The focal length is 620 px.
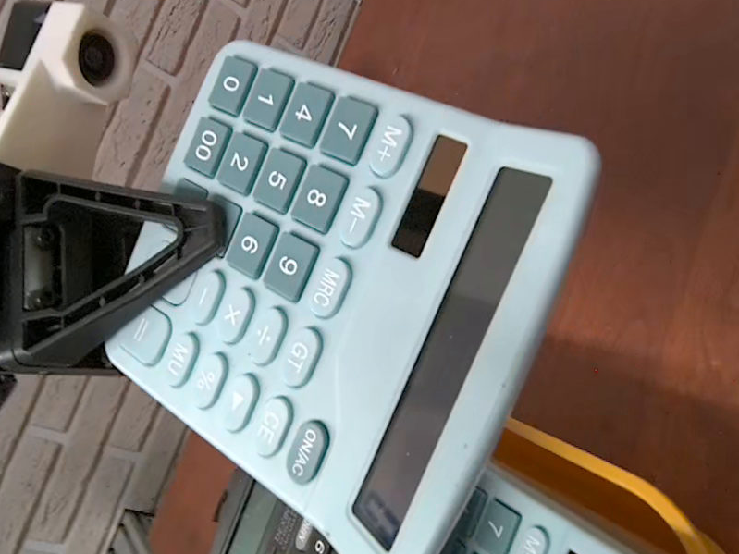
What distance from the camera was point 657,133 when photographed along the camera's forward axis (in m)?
0.37

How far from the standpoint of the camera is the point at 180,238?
0.22 metres

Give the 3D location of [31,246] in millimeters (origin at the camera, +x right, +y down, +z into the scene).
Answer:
(-132, -11, 240)

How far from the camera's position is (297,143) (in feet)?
0.69

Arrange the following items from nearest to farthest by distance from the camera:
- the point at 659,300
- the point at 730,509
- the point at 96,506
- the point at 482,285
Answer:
the point at 482,285 < the point at 730,509 < the point at 659,300 < the point at 96,506

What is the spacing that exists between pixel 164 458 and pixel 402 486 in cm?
70.2

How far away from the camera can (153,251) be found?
0.23 meters

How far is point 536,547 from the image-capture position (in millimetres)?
228

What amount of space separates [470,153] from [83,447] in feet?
2.31

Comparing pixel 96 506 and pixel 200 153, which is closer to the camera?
pixel 200 153

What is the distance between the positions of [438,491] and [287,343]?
0.07 metres

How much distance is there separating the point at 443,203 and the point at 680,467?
0.20m

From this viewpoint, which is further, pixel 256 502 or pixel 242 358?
pixel 256 502

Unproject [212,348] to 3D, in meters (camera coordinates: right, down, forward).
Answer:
(-0.053, 0.022, 0.208)

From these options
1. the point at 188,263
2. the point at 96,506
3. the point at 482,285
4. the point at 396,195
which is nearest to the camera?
the point at 482,285

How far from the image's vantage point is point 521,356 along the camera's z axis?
0.15 meters

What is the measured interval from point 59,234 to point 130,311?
48 mm

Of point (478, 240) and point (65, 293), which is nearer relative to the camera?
point (478, 240)

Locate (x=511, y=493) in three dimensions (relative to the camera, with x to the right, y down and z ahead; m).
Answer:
(0.055, 0.079, 0.245)

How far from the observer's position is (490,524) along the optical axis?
0.24 m

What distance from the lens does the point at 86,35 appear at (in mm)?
289

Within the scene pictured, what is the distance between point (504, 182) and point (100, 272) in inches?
6.79

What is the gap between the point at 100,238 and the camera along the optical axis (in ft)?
0.84
